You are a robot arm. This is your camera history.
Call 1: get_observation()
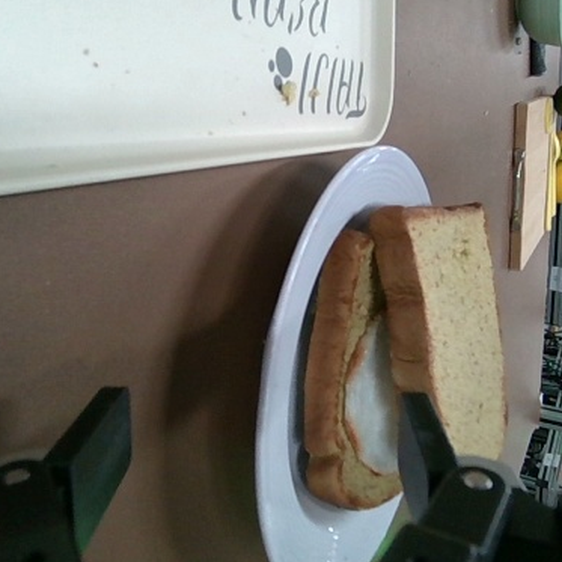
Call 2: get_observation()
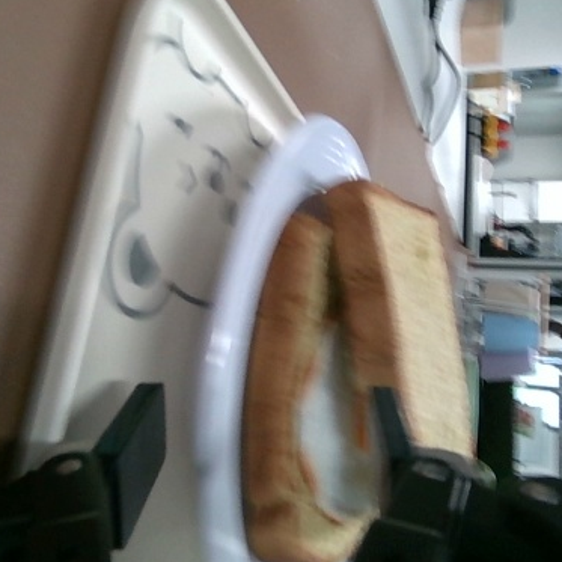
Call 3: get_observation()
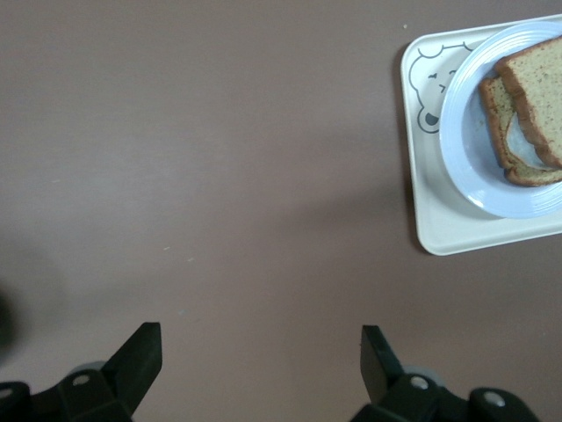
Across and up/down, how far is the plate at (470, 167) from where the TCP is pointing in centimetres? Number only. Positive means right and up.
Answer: (+23.3, +9.7)
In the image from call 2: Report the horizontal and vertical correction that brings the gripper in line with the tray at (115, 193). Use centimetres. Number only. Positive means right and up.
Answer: (-4.4, +6.7)
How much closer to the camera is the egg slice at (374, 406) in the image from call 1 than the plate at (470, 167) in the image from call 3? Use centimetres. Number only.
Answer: 12.3
